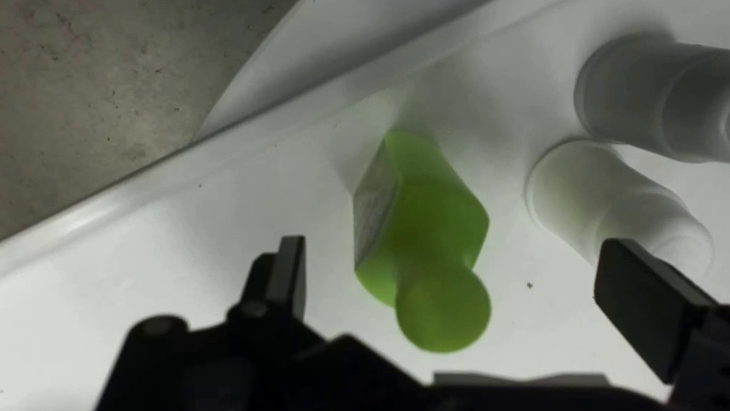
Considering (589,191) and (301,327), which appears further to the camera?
(589,191)

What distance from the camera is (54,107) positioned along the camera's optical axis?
38.02 inches

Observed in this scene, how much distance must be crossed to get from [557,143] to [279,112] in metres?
0.116

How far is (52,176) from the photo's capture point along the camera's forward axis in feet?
3.289

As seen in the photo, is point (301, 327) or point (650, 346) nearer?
point (301, 327)

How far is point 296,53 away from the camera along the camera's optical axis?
8.22 inches

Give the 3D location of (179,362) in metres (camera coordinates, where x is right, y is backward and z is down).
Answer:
(-0.034, -0.099, 0.029)

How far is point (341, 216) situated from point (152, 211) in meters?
0.081

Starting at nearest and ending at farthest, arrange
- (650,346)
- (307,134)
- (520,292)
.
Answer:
(650,346), (307,134), (520,292)

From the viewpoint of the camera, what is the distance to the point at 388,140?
0.207 meters

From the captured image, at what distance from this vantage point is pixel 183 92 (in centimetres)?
97.4

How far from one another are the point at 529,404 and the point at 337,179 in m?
0.146

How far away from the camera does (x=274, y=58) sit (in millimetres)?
209

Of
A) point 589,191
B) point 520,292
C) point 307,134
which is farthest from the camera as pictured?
point 520,292

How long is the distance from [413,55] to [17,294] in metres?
0.202

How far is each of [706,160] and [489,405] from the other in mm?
123

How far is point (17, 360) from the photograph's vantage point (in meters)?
0.250

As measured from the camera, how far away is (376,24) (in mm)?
208

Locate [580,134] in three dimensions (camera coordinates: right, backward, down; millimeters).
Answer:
(90, -226, -30)

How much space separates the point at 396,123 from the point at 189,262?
0.109m

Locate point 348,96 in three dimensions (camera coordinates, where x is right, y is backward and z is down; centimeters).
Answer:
(-0.6, -20.0, -4.1)

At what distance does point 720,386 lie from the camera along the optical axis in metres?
0.090

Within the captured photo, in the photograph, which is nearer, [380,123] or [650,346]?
[650,346]
